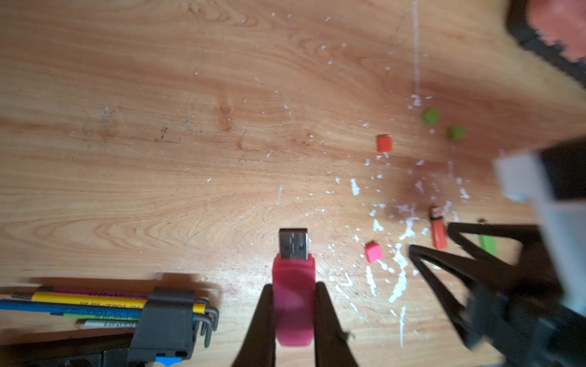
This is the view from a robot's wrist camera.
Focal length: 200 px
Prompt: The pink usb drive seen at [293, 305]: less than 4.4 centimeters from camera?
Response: Nope.

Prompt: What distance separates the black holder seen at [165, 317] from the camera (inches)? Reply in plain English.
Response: The range from the camera to the black holder seen at [165, 317] is 7.0 inches.

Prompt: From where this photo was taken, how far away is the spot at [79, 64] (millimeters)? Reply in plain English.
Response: The spot at [79, 64] lies at roughly 181 millimeters from the camera.

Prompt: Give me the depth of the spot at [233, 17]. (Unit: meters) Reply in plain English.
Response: In this image, the depth of the spot at [233, 17] is roughly 0.214 meters.

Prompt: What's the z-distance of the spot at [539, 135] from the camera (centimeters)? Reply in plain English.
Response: The spot at [539, 135] is at a depth of 33.5 centimeters.

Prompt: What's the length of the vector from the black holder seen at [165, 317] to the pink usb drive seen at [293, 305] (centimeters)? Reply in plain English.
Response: The direct distance between the black holder seen at [165, 317] and the pink usb drive seen at [293, 305] works out to 16.0 centimeters.

